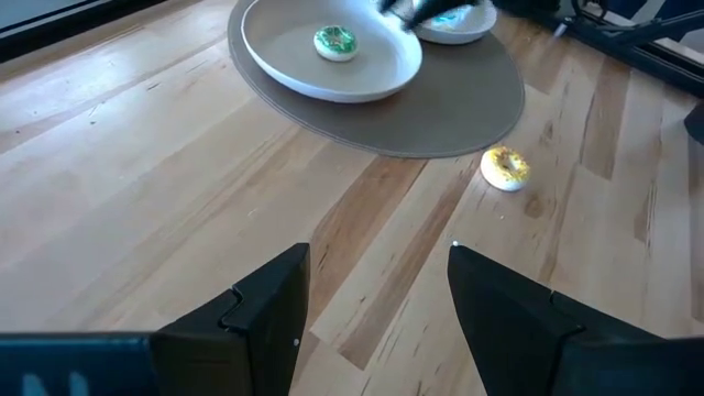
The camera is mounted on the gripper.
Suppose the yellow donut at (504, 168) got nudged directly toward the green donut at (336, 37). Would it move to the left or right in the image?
left
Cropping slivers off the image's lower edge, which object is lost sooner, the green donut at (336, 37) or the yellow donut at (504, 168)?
the yellow donut
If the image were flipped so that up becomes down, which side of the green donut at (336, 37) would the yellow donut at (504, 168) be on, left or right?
right
